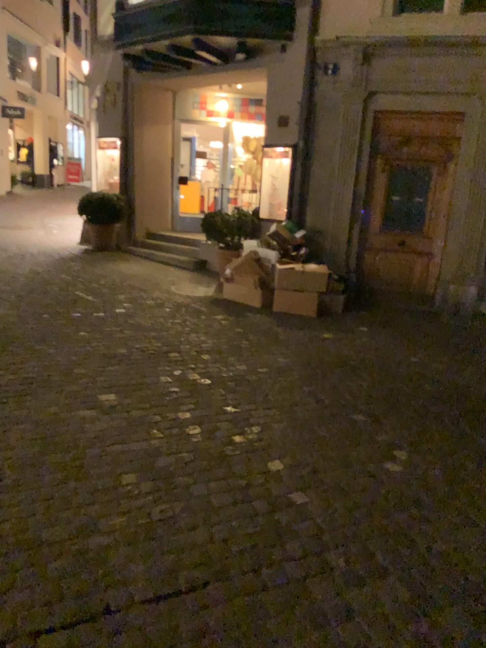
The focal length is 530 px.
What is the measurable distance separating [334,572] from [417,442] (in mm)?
1423

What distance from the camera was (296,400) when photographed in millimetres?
3699

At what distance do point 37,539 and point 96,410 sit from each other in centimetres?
122

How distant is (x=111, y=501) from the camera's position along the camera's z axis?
91.0 inches

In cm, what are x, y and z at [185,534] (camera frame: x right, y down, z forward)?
(-23, 88, 214)

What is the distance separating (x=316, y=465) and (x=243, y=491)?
50cm

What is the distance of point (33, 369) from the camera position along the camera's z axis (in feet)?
12.5

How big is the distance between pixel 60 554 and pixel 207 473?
83cm

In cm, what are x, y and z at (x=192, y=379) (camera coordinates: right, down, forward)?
(-36, 46, 384)

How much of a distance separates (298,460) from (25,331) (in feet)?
9.68

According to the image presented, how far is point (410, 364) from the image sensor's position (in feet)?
15.6

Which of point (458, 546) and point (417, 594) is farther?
point (458, 546)

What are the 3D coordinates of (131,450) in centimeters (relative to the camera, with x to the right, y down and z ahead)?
(-58, 70, 276)

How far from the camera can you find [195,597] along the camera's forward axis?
181cm

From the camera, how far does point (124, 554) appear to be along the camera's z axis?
199 centimetres

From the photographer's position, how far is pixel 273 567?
1.99 metres

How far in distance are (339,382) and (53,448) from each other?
2255 mm

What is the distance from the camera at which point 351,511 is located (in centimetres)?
239

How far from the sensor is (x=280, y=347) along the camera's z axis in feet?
15.9
